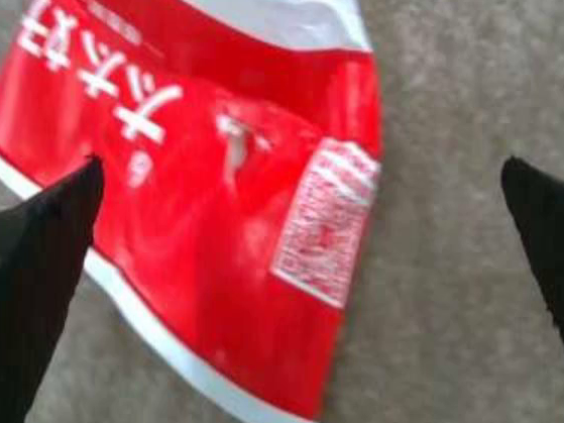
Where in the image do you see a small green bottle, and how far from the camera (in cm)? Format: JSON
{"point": null, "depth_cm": null}

Could you estimate how far the red-white packet located at <185, 159> is from the camera (cm)? Format: JSON
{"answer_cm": 16.7}

